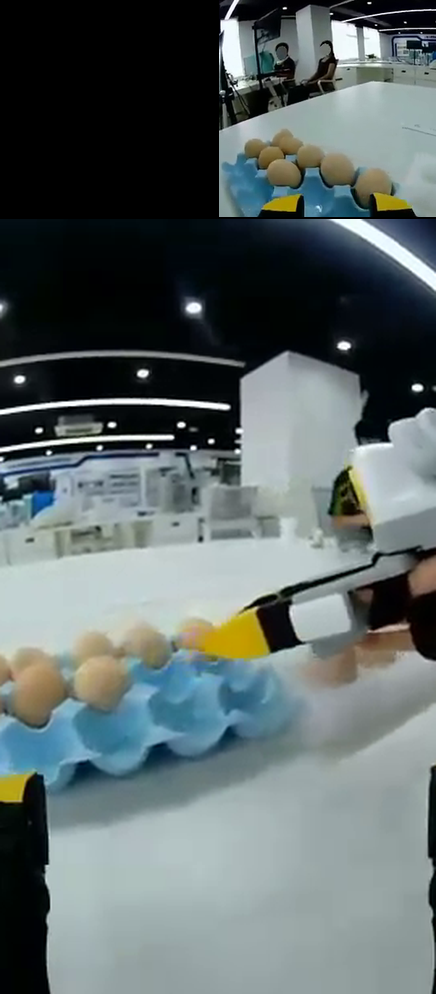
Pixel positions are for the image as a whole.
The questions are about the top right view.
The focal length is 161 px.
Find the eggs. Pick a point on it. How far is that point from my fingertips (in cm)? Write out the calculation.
Where the fingertips would meet: pixel (349, 186), depth ~ 12.8 cm
Eggs: pixel (326, 169), depth ~ 18.6 cm
Ahead = object depth - fingertip depth = 18.6 - 12.8 = 5.8 cm
Right of the fingertips ~ -2.3 cm
Down from the fingertips ~ 0.3 cm
Total distance = sqrt(ahead**2 + right**2 + down**2) = sqrt(5.8**2 + (-2.3)**2 + 0.3**2) = 6.2 cm
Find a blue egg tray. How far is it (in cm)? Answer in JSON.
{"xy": [254, 186], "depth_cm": 17.8}
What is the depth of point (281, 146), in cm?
24.1
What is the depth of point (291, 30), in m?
4.52
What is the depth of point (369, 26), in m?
5.79
